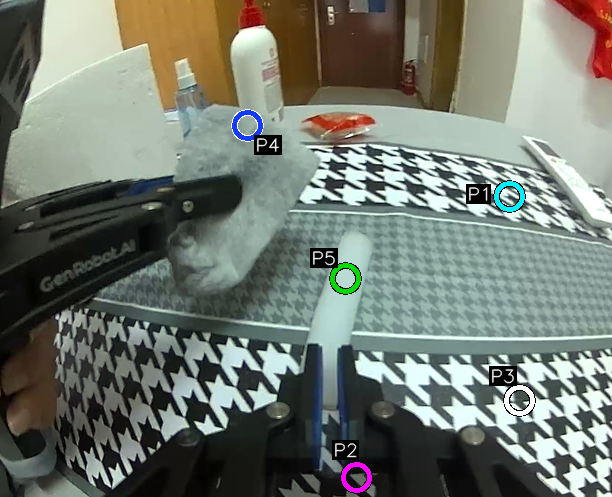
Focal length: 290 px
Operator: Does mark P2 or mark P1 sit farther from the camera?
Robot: mark P1
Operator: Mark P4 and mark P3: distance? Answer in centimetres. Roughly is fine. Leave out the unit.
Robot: 21
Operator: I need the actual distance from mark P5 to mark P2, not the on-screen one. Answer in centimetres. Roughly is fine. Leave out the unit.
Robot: 11
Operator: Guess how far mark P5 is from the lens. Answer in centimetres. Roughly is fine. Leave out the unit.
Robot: 16
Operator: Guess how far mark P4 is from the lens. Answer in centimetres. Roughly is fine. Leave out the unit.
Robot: 15
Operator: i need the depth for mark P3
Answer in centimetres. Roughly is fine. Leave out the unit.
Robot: 11
